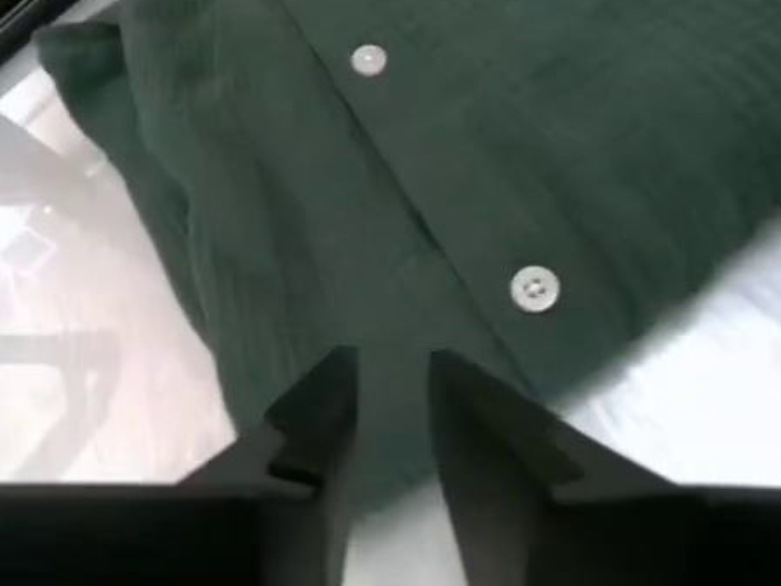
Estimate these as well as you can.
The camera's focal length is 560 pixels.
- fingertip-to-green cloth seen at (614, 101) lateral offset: Right by 3.2 inches.
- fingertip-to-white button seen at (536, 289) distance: 3.0 inches.
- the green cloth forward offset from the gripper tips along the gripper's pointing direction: 3.8 inches.
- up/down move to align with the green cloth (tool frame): Up by 1.8 inches.
